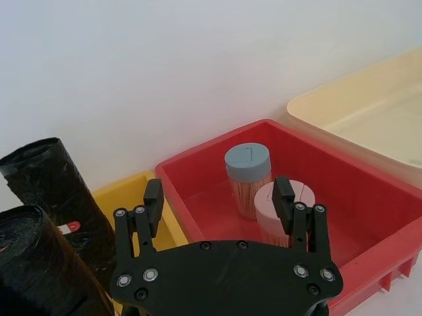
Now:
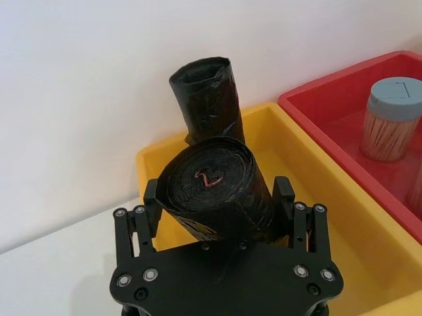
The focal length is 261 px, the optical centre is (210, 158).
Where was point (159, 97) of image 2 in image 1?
hidden
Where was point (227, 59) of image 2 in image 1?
[58, 138]
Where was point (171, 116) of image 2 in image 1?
hidden
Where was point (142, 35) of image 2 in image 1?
out of view
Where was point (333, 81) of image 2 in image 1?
[208, 148]
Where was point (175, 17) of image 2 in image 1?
[27, 101]
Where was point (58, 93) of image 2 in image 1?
out of view
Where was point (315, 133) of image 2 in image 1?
[174, 200]
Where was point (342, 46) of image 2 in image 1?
[212, 117]
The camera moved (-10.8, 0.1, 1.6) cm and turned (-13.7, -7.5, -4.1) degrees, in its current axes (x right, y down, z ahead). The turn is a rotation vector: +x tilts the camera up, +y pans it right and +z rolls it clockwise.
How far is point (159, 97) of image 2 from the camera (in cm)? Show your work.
Same point in image 1: hidden, so can't triangulate
Depth by eye ≈ 27.8 cm
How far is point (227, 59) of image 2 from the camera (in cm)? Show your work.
Same point in image 1: (58, 138)
Lens distortion: small
Without the rotation = (58, 138) rotated by (13.7, 7.5, 4.1) degrees = (98, 67)
Parallax in x = 98 − 227 = -129 px
Pixels from centre = 98 − 210 = -112 px
Depth = (focal length × move right − pixels from centre × move ahead) ÷ parallax = (261 × (-10.8) − (-112) × 1.6) ÷ (-129) = (-2818.8 − (-179.2)) ÷ (-129) = -2639.6 ÷ (-129) = 20.5 cm
